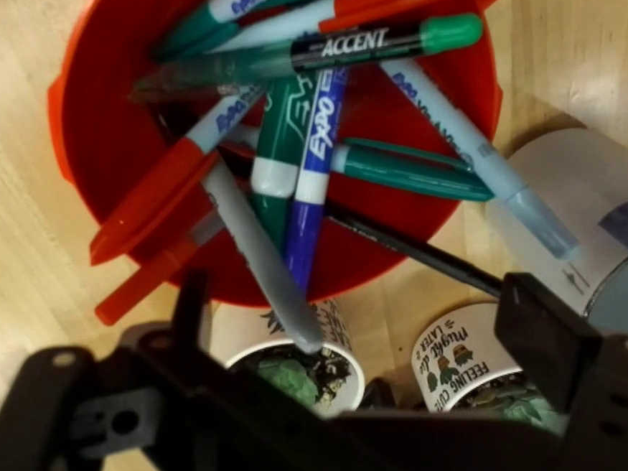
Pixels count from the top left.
How much further away from here is the surface at (49, 75) than the surface at (545, 331)?
Answer:
8.5 centimetres.
The surface at (552, 400) further away than the blue-and-white marker @ (316, 167)? True or false?
Answer:
False.
which one is more distant the surface at (619, 394) or the surface at (586, 11)
Answer:
The surface at (586, 11).
Measure how much further back the surface at (49, 36) is relative to the surface at (339, 92).
Answer:
3.0 centimetres.
need distance the blue-and-white marker @ (316, 167) to the surface at (49, 36)
Answer:
13.3 centimetres.
If you stretched a string from the surface at (586, 11) straight to the surface at (545, 331), how long would it be?
Answer:
17.9 centimetres.
